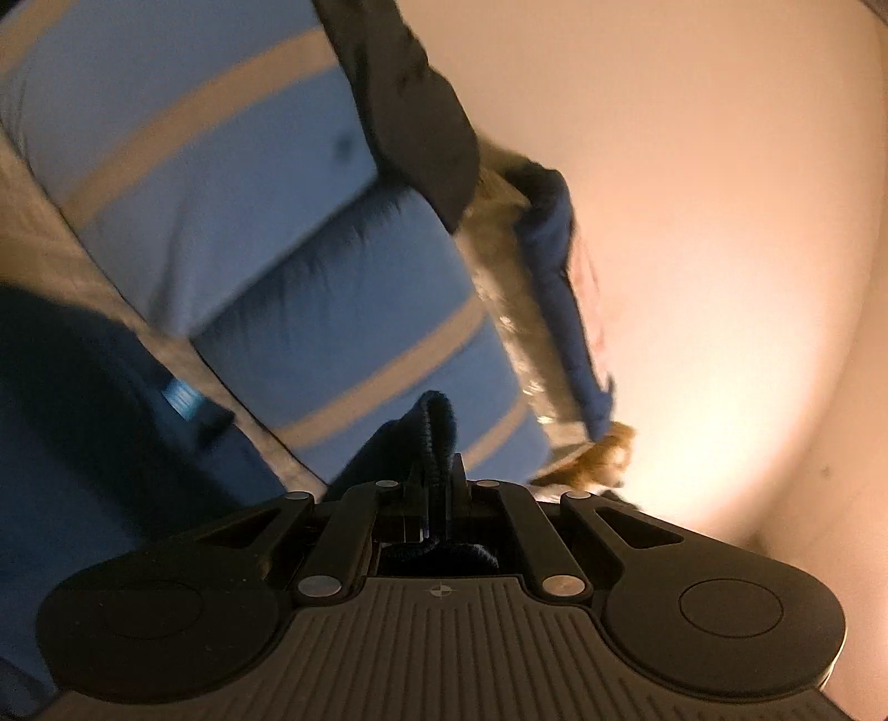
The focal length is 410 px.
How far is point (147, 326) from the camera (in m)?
0.348
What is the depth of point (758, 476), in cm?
165.0
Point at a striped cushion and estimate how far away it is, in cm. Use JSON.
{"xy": [368, 319], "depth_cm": 44.2}
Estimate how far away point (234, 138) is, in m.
0.282
